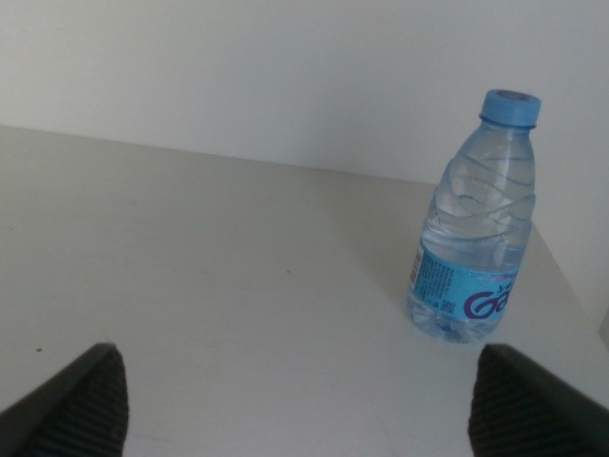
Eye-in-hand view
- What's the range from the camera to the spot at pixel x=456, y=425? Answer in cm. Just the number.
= 33.0
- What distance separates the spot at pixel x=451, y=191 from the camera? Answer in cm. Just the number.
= 36.1
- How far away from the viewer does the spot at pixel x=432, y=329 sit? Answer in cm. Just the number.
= 39.4
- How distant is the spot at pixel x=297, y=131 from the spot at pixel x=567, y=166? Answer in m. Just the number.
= 0.285
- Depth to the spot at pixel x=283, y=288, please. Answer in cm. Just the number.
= 42.8
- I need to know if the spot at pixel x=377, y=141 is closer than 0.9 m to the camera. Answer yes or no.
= yes
